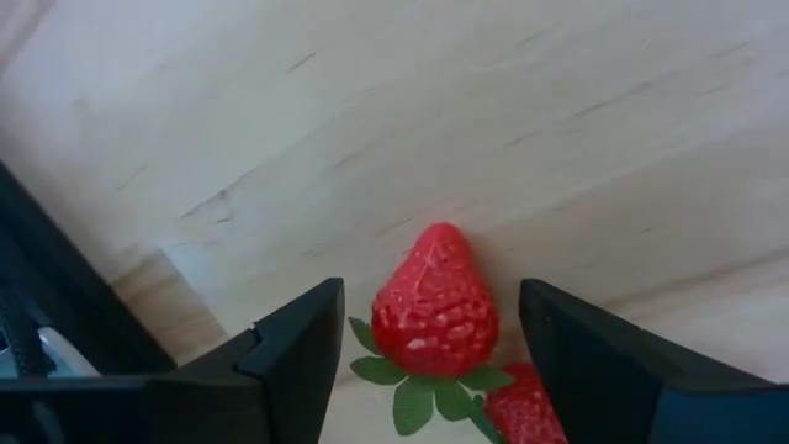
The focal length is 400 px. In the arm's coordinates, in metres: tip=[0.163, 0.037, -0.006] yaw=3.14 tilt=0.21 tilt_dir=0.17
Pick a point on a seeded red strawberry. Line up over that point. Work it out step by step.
Seeded red strawberry: at (434, 306)
Where the gripper would land: (435, 297)
Gap right in the image ≈ 0.002 m
Gap up in the image ≈ 0.006 m (as if seen from straight overhead; perspective puts the point's pixel below the landing spot)
Image right, in the arm's axes = (cos(yaw), sin(yaw)) = (cos(3.14), sin(3.14)) = (-1.000, 0.002)
Image up, in the arm's axes = (-sin(yaw), cos(yaw)) = (-0.002, -1.000)
Move = gap right × image right + gap up × image up = 0.002 × (-1.000, 0.002) + 0.006 × (-0.002, -1.000) = (-0.002, -0.006) m
Target = tip + move = (0.163, 0.037) + (-0.002, -0.006) = (0.161, 0.031) m
Distance to move = √((-0.002)² + (-0.006)²) = 0.006 m
Lined up before moving (within 0.02 m)? 0.006 < 0.02, so yes
